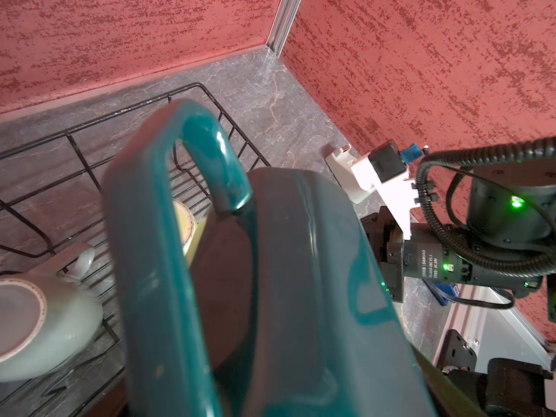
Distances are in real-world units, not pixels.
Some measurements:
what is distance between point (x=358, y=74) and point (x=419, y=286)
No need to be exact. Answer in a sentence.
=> That's roughly 47 centimeters.
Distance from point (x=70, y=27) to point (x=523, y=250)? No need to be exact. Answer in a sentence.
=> My estimate is 56 centimeters.
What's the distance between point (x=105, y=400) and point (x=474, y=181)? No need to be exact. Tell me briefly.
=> Straight line: 25 centimeters.
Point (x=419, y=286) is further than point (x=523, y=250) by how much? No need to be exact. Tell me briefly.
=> Approximately 30 centimeters.
